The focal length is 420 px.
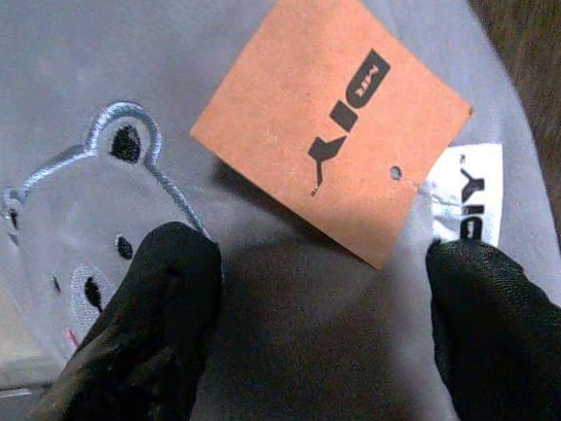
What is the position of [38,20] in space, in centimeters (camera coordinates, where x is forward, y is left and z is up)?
(12.5, 7.0, 5.5)

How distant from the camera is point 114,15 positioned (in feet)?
0.36

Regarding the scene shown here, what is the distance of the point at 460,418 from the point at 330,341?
0.099 feet

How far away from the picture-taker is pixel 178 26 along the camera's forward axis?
99 millimetres

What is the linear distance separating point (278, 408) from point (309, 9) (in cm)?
8.7

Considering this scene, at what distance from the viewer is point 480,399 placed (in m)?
0.07

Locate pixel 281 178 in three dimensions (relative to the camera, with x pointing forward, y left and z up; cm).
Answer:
(9.1, 0.0, 0.7)

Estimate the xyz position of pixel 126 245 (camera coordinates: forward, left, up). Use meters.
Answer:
(0.113, 0.041, -0.009)

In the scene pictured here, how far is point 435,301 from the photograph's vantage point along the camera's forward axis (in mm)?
93

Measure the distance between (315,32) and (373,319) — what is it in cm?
6.4

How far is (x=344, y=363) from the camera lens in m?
0.10

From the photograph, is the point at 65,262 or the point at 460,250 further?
the point at 65,262

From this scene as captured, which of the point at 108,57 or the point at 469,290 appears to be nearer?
the point at 469,290

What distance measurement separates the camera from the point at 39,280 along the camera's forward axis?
0.442 feet

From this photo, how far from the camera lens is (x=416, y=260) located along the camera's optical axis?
9.5cm

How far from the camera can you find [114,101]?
11.0 centimetres

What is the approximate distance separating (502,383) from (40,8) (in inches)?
5.79

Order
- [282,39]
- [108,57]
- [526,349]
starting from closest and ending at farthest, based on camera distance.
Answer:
[526,349] → [282,39] → [108,57]

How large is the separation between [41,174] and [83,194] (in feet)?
0.07

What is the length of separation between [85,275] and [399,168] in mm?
91

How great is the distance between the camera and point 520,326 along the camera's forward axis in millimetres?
65

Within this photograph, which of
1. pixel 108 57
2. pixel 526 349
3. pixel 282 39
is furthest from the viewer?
pixel 108 57

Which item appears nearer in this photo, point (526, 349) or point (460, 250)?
point (526, 349)
